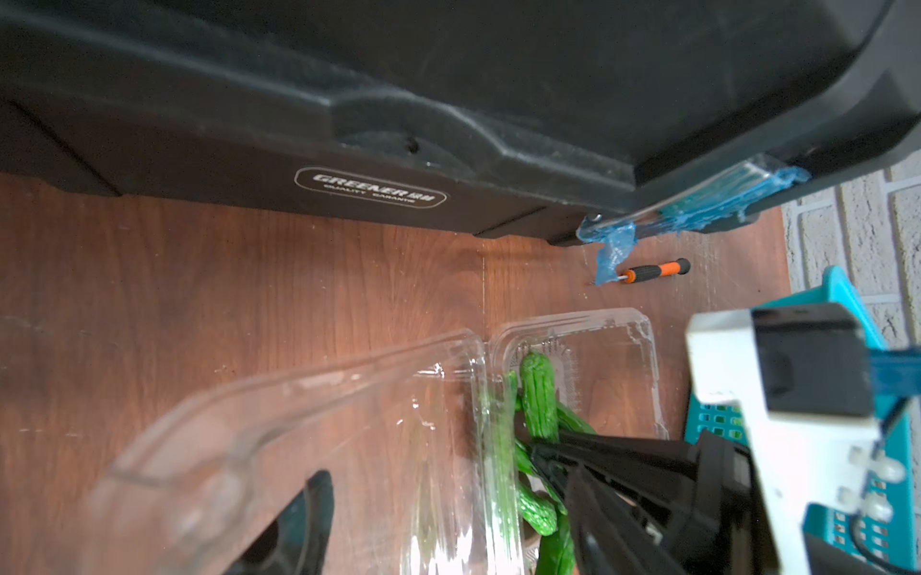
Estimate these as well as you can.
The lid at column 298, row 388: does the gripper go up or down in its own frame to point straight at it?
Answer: down
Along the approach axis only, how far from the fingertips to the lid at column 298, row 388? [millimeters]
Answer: 58 millimeters
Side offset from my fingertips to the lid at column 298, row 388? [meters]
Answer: left 0.077 meters
